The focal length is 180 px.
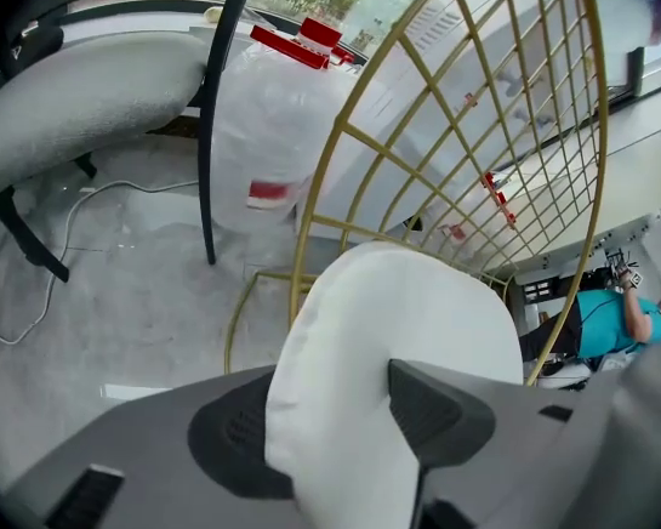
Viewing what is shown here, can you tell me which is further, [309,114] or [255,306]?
[255,306]

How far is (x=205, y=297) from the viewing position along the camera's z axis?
1.396ft

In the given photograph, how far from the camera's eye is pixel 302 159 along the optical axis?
12.19 inches

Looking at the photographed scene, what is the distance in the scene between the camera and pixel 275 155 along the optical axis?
28.3cm

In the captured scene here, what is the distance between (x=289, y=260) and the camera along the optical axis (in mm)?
566

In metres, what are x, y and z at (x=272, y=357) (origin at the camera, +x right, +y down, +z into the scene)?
(-0.157, 0.246, 0.445)

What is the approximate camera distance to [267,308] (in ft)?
1.595

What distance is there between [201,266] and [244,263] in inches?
4.67

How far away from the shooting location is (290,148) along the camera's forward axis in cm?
27.8

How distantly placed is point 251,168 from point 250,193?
0.244 ft

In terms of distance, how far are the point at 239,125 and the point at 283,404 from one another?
0.332 metres

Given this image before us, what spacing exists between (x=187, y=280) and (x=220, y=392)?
0.497 meters

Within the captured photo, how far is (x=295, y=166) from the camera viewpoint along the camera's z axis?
31.8 centimetres

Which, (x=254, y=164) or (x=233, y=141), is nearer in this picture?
(x=233, y=141)

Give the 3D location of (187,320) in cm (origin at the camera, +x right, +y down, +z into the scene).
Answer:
(-36.0, 13.8, 38.4)

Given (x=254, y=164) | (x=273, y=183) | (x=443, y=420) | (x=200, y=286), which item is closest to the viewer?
(x=443, y=420)

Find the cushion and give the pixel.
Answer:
[402,312]

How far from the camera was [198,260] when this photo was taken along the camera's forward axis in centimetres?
45.0
